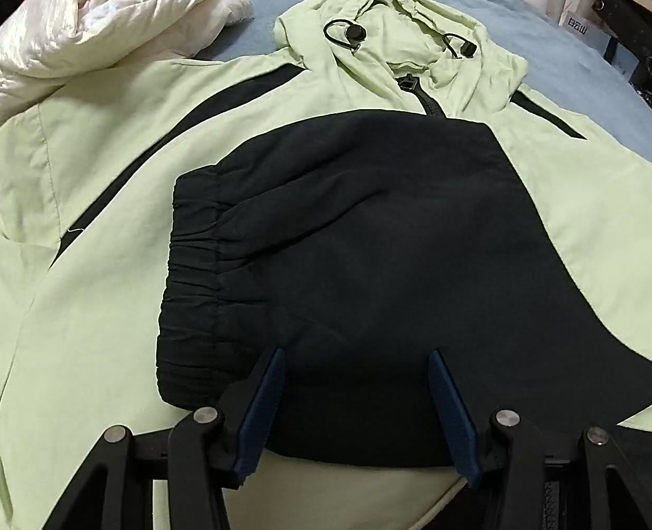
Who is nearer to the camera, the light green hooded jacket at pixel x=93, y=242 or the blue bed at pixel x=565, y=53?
The light green hooded jacket.
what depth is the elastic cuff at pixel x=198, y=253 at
12.7 cm.
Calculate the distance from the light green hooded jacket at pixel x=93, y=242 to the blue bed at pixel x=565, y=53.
64.3 cm.
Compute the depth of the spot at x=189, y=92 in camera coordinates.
18.4 cm.
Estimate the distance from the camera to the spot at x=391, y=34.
23.8 cm.
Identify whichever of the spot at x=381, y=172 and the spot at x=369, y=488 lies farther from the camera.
The spot at x=381, y=172.
